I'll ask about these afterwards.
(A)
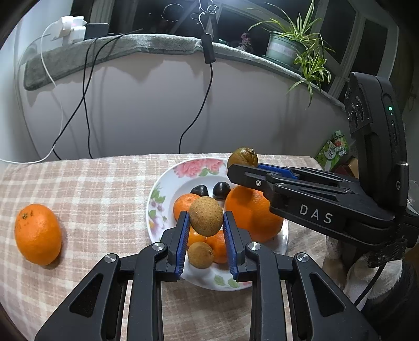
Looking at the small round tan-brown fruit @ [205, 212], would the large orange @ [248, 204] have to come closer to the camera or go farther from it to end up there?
Closer.
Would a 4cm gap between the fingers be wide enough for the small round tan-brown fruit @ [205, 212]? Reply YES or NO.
YES.
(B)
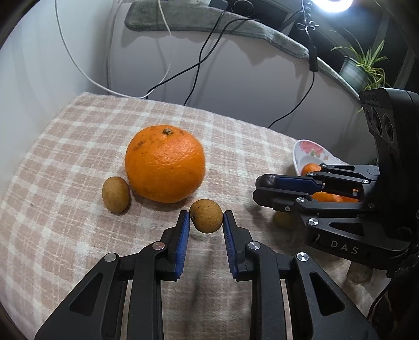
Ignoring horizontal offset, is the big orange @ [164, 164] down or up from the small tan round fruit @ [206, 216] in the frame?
Up.
